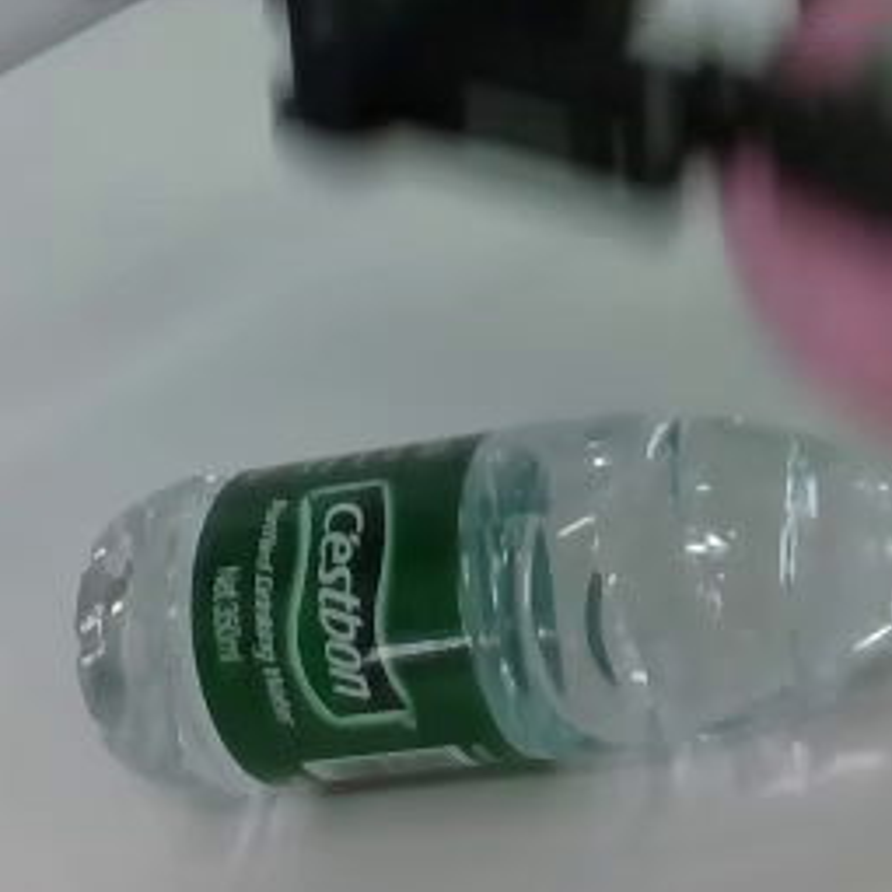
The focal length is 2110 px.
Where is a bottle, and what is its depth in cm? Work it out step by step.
Pixel: (575, 592)
Edges: (551, 427), (585, 761)
Span in pixels = sqrt((585 - 551)^2 + (761 - 427)^2) = 336 px
True span: about 5.9 cm
Distance from the camera = focal length * true span / span in pixels = 2110 * 5.9 / 336 = 37.1 cm
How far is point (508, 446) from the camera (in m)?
0.390
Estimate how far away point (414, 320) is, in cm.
56.9
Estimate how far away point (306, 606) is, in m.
0.377
